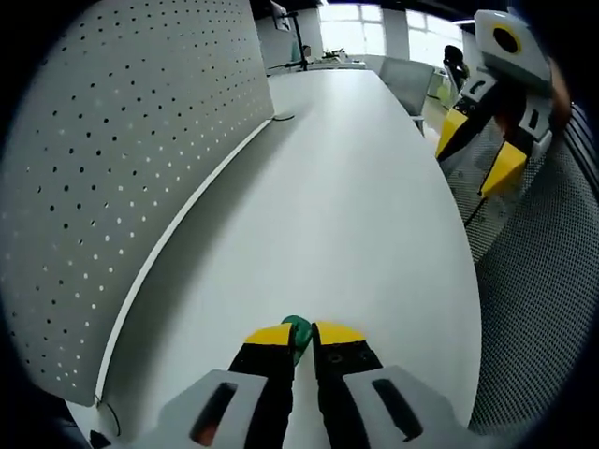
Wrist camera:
> Tell which is farther away: pixel (x=206, y=308) or the white table near (x=356, y=187).
The white table near (x=356, y=187).
> Farther one, pixel (x=252, y=159) or pixel (x=406, y=166)?
Pixel (x=252, y=159).
> what is distance between the white table near (x=356, y=187) and pixel (x=252, y=159)
18.8 centimetres.
> how far away is pixel (x=206, y=308) from pixel (x=247, y=165)
23.4 centimetres.
> What's the depth to pixel (x=308, y=175)?
26.5 centimetres.
